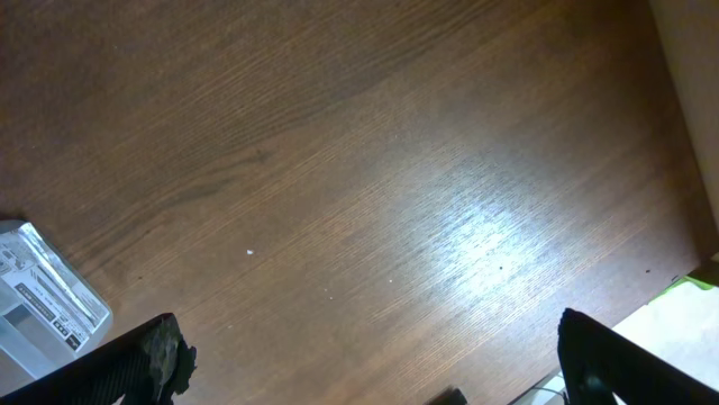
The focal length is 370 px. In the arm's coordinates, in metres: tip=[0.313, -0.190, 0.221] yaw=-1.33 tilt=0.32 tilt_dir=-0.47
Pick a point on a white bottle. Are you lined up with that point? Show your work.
White bottle: pixel (56, 315)
Where the gripper would land: (302, 192)
Offset right in the image ≈ -0.169 m
Offset up in the image ≈ -0.070 m
Image right, in the arm's axes = (cos(yaw), sin(yaw)) = (cos(-1.33), sin(-1.33)) = (0.238, -0.971)
Image up, in the arm's axes = (-sin(yaw), cos(yaw)) = (0.971, 0.238)
Move = offset right × image right + offset up × image up = -0.169 × (0.238, -0.971) + (-0.070) × (0.971, 0.238) = (-0.108, 0.147) m
Target = tip + move = (0.313, -0.190) + (-0.108, 0.147) = (0.205, -0.043) m
Length of the move = √((-0.108)² + 0.147²) = 0.182 m
Lined up (within 0.02 m)? 0.182 ≥ 0.02, so no
